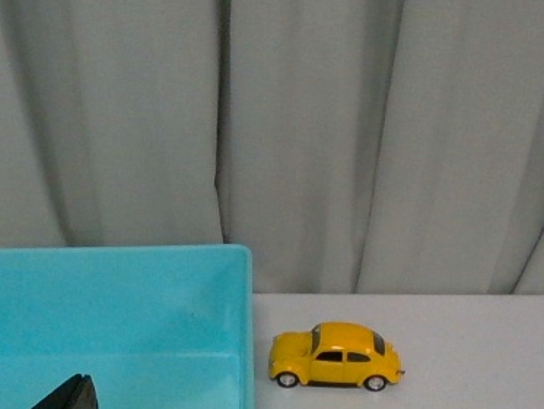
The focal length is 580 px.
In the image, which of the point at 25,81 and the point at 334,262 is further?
the point at 334,262

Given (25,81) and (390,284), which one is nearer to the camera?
(25,81)

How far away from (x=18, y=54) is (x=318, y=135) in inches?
9.30

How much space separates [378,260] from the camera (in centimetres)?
54.2

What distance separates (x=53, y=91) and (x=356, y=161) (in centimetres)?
25.0

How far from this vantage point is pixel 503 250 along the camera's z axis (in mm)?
543

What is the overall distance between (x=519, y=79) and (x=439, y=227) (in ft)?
0.457

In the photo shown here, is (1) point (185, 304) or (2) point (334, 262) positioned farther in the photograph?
(2) point (334, 262)

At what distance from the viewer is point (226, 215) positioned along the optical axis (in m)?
0.514

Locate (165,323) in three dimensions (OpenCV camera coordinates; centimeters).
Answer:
(-8.6, 9.6, 46.4)

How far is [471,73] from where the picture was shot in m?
0.444

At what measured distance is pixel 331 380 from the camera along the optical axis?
1.450 feet

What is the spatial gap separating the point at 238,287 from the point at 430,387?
0.172 m

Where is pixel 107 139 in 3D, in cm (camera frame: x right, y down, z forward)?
(-13.1, -5.1, 46.9)

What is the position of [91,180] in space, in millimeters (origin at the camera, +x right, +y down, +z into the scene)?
(-153, -20, 495)

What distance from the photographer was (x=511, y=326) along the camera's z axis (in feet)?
1.711

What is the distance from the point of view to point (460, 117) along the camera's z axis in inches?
18.20

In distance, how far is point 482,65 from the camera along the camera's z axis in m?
0.442

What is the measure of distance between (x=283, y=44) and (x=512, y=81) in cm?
17.6

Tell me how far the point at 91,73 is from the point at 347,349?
0.284 metres

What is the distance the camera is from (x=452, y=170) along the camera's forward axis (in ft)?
1.595
